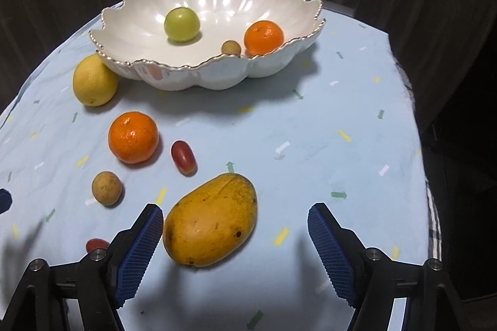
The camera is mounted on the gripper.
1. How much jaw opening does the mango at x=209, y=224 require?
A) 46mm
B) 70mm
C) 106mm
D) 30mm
A
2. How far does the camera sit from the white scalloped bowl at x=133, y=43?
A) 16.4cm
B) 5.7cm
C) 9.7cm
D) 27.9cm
D
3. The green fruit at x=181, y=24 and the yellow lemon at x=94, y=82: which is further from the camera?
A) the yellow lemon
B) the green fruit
B
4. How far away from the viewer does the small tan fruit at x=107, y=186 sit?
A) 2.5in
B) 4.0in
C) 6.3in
C
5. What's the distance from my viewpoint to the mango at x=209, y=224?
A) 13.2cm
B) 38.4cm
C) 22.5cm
A
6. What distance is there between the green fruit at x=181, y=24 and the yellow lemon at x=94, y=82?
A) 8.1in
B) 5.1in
B
